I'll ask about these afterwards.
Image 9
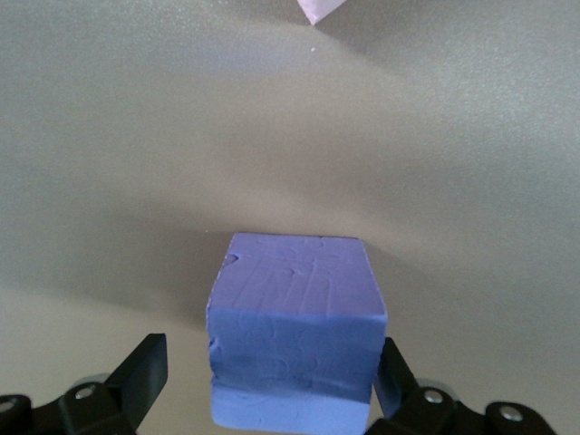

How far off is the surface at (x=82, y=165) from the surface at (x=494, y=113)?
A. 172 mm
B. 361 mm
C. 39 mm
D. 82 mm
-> A
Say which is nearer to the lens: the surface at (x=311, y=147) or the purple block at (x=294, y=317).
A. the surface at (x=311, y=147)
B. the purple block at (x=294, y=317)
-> B
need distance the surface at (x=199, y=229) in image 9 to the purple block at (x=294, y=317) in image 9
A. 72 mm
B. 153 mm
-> A
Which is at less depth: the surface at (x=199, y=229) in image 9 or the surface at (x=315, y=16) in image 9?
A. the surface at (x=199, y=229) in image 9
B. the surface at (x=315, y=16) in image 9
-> B
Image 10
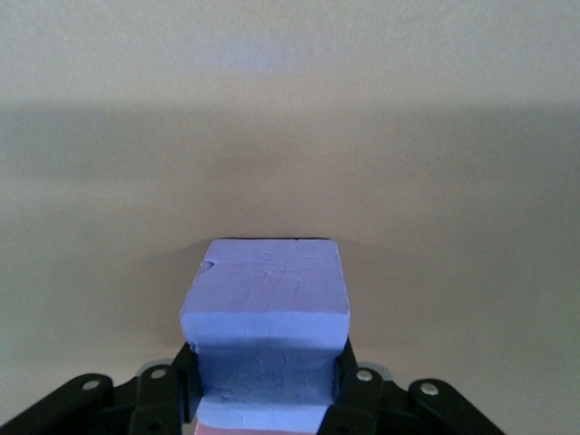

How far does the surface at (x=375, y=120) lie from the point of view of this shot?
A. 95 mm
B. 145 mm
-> B
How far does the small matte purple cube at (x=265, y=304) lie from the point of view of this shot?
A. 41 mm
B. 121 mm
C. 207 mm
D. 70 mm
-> B
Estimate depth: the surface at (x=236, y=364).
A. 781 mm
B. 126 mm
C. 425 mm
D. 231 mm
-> B
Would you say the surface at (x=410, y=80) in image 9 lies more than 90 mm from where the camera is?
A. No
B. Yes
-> B
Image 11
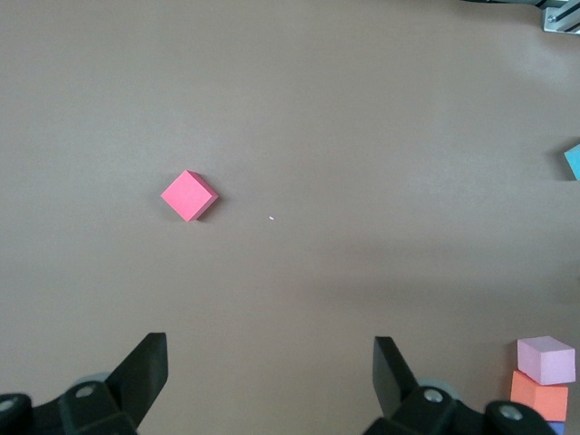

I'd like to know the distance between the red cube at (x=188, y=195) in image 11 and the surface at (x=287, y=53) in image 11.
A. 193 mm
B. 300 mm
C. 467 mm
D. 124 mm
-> B
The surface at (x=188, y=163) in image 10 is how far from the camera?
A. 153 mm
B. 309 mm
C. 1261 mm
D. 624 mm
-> A
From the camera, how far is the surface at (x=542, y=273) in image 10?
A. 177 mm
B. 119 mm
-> A
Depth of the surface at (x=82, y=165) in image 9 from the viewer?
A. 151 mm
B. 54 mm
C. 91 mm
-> A
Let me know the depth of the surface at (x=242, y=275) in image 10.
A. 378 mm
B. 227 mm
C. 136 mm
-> C
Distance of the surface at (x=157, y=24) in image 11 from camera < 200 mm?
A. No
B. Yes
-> A
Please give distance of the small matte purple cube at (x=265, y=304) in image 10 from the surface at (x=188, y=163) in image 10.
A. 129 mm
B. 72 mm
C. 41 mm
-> B
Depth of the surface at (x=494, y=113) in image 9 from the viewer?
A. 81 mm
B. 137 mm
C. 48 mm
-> B
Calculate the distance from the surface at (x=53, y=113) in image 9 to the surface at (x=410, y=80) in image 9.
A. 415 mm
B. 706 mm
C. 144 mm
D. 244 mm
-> C
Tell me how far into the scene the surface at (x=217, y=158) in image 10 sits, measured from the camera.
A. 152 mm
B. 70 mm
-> A
